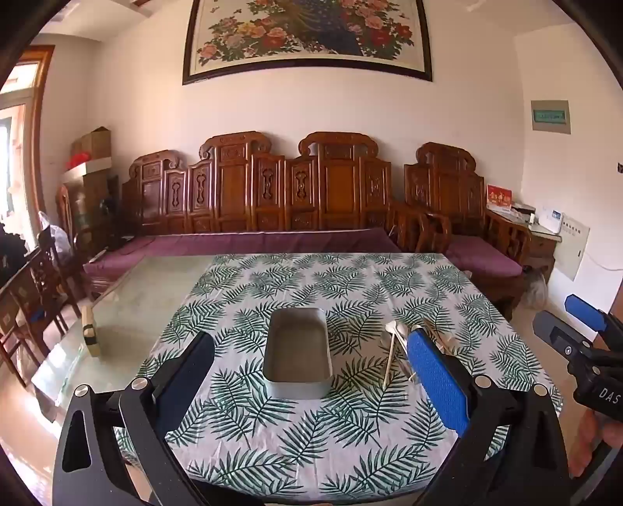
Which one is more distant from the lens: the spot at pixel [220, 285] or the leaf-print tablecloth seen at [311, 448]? the spot at pixel [220, 285]
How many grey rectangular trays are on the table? There is one grey rectangular tray on the table.
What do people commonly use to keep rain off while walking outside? An umbrella
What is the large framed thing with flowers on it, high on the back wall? It is a framed picture of colourful flowers.
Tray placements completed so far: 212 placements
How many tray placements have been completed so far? 212 placements
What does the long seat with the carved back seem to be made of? Dark reddish-brown wood
